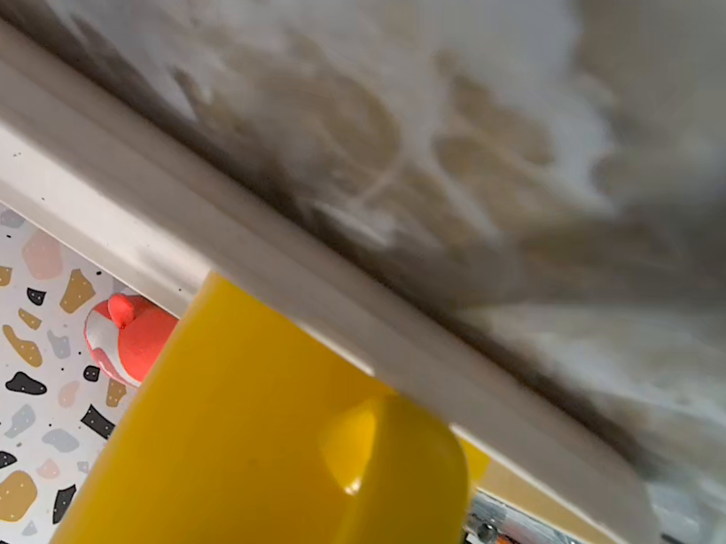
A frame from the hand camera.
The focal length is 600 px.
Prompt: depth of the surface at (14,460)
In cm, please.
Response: Approximately 71.9 centimetres.

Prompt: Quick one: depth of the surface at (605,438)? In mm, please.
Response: I'd say 127 millimetres.

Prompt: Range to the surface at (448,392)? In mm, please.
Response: Somewhere near 102 millimetres.

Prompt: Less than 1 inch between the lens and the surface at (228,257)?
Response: no

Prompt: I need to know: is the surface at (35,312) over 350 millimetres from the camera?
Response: yes

